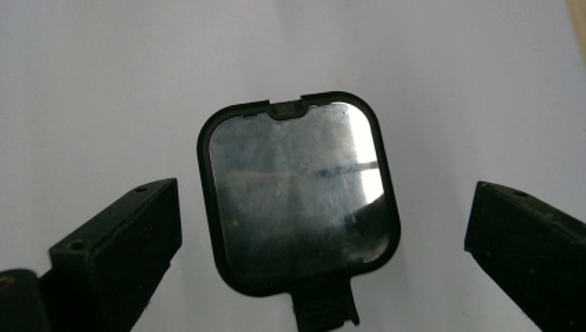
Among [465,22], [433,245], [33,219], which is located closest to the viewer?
[33,219]

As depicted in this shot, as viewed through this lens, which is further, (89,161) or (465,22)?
(465,22)

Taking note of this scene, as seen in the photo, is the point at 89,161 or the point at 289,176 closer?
the point at 289,176

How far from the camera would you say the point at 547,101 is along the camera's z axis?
0.26 metres

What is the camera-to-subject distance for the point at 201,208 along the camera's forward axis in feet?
0.66

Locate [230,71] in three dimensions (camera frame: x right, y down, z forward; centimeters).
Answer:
(-4.5, -6.8, 21.6)

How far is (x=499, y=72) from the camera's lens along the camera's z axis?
255 mm

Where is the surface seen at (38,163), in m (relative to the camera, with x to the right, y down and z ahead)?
(-0.159, -0.001, 0.187)

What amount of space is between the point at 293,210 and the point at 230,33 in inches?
6.26

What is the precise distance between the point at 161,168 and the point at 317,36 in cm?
15.0

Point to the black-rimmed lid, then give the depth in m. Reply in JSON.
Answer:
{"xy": [297, 198], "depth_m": 0.121}

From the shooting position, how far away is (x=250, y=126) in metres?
0.12

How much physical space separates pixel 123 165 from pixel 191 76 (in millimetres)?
75

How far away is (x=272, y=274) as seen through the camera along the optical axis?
0.12 m

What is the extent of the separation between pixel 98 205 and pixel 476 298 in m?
0.27

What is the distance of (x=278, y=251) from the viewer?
117mm

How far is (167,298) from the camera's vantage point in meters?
0.19

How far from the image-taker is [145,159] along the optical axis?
19.8 centimetres
